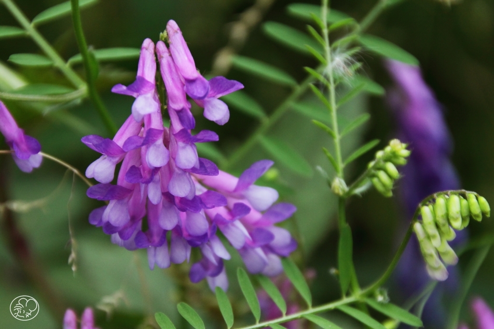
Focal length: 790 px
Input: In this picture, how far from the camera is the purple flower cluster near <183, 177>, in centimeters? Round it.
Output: 18 centimeters
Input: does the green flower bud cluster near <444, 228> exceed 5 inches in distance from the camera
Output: yes
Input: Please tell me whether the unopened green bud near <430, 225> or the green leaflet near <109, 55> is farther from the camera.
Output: the green leaflet
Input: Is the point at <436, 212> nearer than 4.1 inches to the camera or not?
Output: no
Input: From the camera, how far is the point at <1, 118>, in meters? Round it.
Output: 0.19 meters
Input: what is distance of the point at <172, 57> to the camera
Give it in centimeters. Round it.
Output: 19 centimeters
